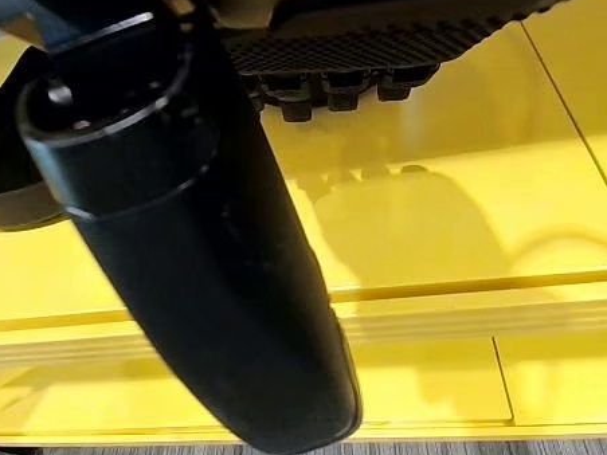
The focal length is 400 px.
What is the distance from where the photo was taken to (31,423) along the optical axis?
2.306 ft

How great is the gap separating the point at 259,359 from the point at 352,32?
0.188 feet

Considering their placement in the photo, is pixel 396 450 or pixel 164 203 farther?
pixel 396 450

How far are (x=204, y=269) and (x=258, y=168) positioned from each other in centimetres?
1.8

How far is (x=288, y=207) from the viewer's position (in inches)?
2.80

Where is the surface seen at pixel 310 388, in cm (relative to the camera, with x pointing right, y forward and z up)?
(0.1, 8.3, -3.2)

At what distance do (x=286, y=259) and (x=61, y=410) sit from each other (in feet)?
2.673

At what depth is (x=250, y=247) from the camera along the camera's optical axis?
64 millimetres

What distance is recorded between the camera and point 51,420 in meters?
0.698

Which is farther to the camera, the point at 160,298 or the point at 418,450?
the point at 418,450

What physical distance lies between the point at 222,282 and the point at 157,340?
1.8 cm

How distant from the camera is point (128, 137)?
0.051 meters

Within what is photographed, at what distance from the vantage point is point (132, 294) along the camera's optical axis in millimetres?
65

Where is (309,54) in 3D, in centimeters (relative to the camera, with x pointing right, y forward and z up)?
(0.1, 7.1, 3.1)

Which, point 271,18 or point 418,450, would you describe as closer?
point 271,18

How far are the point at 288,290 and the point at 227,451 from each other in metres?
0.814

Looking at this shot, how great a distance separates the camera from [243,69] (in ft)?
0.252

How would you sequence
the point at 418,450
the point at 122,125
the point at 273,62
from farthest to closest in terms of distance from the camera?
1. the point at 418,450
2. the point at 273,62
3. the point at 122,125

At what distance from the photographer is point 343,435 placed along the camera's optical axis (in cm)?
10.0

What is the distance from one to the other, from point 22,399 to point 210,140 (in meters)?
0.895

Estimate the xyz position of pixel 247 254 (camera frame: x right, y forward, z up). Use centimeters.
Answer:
(-0.9, 6.4, -0.4)

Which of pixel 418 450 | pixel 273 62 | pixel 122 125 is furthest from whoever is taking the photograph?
pixel 418 450

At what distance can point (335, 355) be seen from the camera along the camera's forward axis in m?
0.084
